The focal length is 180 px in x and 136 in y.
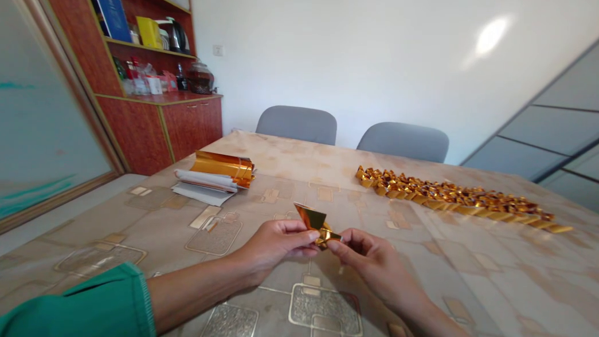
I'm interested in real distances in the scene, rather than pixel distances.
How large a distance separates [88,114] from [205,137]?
0.730m

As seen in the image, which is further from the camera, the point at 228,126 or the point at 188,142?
the point at 228,126

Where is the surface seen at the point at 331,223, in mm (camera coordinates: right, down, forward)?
(63, 149, 375)

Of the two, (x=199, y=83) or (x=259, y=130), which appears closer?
(x=259, y=130)

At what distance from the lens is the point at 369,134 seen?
0.893 m

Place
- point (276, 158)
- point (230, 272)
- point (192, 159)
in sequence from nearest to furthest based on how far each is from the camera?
point (230, 272), point (192, 159), point (276, 158)

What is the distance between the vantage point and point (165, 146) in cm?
119.2

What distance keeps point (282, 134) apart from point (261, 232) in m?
0.693

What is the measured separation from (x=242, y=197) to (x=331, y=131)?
0.692m

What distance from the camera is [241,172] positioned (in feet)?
1.502

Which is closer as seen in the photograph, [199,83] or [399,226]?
[399,226]

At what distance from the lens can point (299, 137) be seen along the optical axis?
0.869m

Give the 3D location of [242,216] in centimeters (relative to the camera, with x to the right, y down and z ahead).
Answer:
(-11.3, 12.4, 35.0)

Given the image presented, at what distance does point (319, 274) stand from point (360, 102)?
1611 mm

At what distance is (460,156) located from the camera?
1791mm

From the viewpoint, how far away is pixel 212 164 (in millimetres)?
452

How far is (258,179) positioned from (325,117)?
63.0 cm

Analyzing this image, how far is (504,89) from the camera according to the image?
1600 mm

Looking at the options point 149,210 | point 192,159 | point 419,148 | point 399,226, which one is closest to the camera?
point 149,210

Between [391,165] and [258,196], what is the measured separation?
573mm

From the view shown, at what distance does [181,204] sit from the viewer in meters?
0.349

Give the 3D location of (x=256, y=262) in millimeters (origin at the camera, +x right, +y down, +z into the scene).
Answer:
(-48, 137, 200)

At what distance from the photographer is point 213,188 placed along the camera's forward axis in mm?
375
